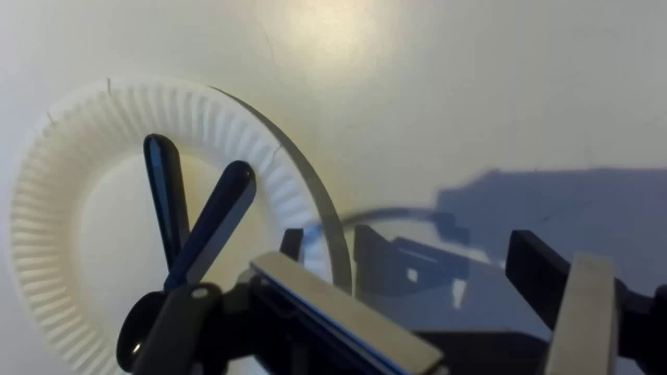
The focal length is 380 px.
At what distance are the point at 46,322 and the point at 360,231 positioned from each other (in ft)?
0.716

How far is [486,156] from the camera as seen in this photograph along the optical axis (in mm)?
186

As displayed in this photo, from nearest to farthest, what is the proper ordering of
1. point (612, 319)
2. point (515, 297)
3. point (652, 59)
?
point (612, 319) < point (652, 59) < point (515, 297)

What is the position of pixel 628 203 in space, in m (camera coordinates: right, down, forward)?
(0.133, 0.006, 0.174)

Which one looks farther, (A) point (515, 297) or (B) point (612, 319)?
(A) point (515, 297)

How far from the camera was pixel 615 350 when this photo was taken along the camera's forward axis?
0.083 metres

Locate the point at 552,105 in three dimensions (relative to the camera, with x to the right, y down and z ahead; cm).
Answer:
(9.8, -3.8, 17.4)

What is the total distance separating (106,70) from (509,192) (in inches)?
9.44

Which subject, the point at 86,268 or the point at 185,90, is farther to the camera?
the point at 86,268

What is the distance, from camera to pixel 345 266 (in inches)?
8.49

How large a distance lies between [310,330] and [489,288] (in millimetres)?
142

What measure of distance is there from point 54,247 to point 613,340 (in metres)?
0.301

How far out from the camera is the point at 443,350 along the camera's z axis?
0.267 feet

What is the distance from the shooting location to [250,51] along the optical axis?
0.674 ft

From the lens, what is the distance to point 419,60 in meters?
0.184

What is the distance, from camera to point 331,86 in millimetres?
198

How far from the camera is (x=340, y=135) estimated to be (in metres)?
0.203

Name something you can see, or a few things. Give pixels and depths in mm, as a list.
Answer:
- spoon (217,219): 219 mm
- plate (47,234): 252 mm
- knife (166,192): 224 mm
